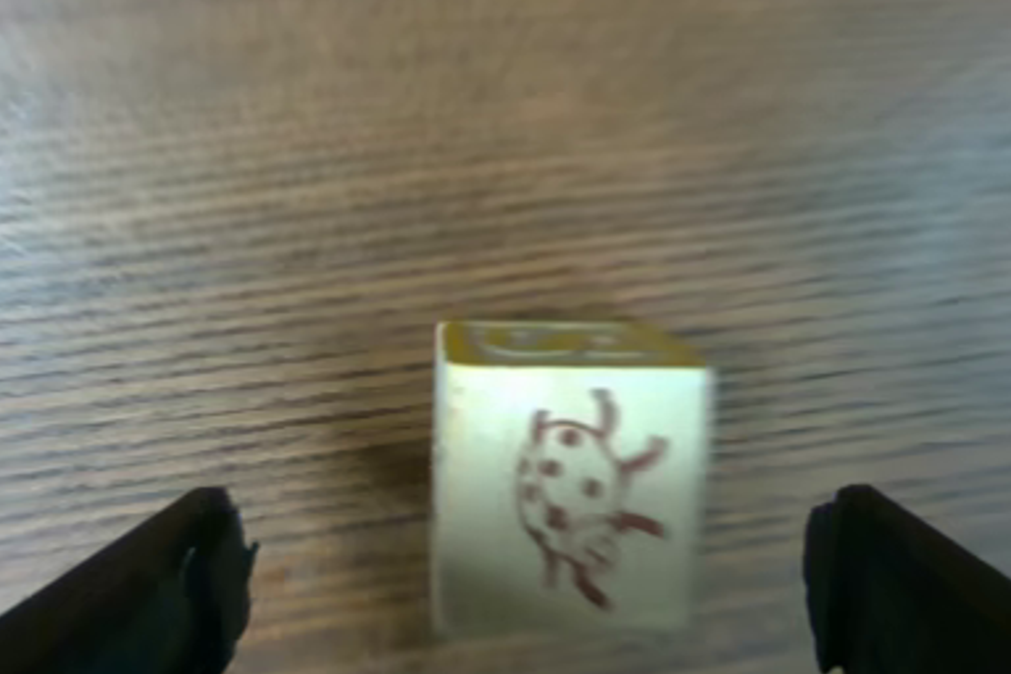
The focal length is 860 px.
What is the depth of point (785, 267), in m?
0.13
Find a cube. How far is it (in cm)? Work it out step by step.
Pixel: (575, 398)
Endpoints: (435, 479), (704, 479)
Apparent size = 704 - 435 = 269 px
Physical size ≈ 2.9 cm
Distance = focal length · physical size / apparent size = 860 · 2.9 / 269 = 9.3 cm
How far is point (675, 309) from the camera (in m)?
0.12
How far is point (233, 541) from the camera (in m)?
0.10
